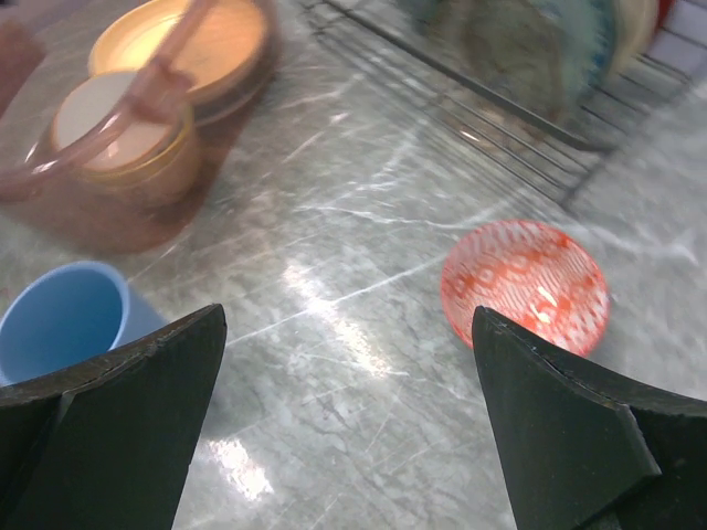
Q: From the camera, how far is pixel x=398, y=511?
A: 30.9 cm
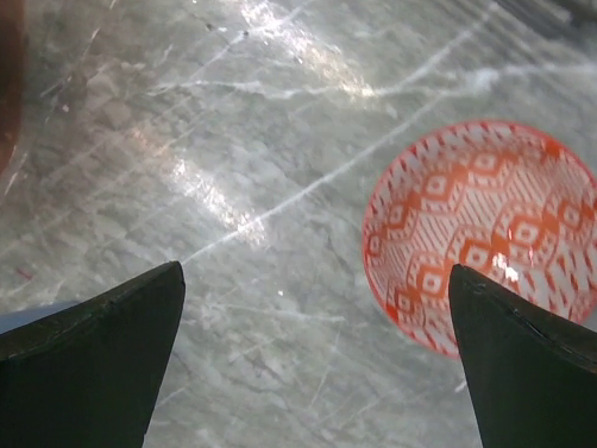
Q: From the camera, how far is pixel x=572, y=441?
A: 7.1 cm
